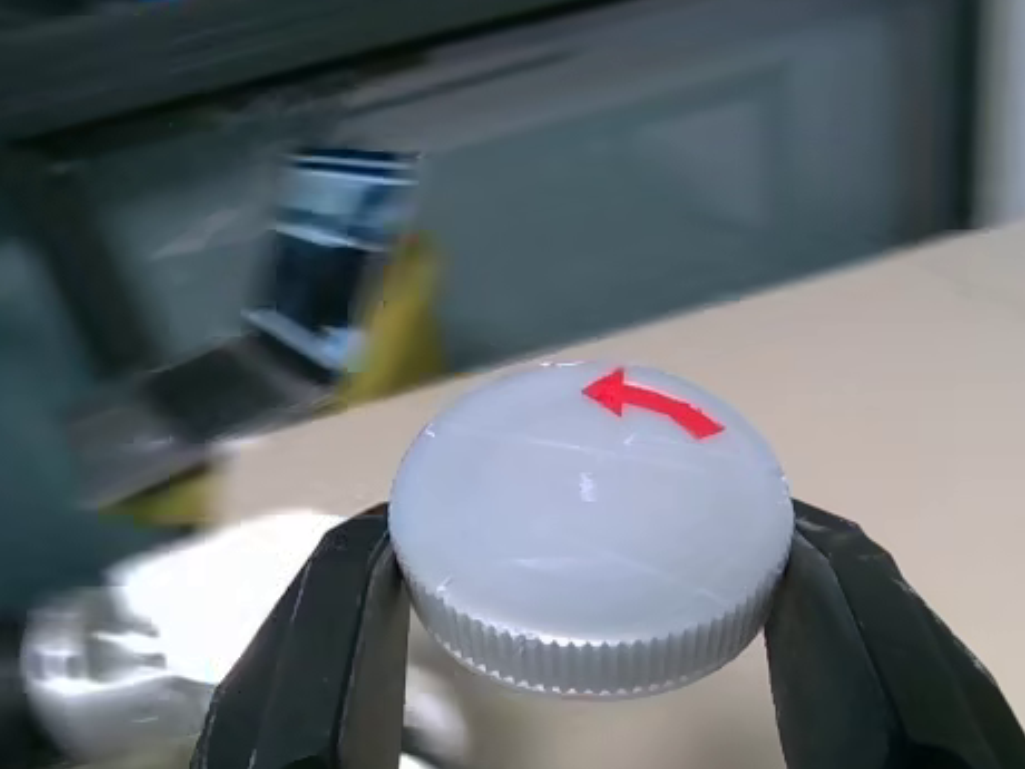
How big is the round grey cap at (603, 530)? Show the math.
Actual size ≈ 5.1 cm
Endpoints: (391, 530), (794, 530)
Size in pixels = 794 - 391 = 403 px
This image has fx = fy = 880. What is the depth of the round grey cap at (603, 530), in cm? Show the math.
Depth = focal length * actual size / size in pixels = 880 * 5.1 / 403 = 11.1 cm
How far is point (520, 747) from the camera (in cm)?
38.3
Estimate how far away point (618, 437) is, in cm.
11.8
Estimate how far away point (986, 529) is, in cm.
43.5
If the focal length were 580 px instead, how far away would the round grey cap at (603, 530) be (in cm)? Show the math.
Depth = focal length * actual size / size in pixels = 580 * 5.1 / 403 = 7.3 cm
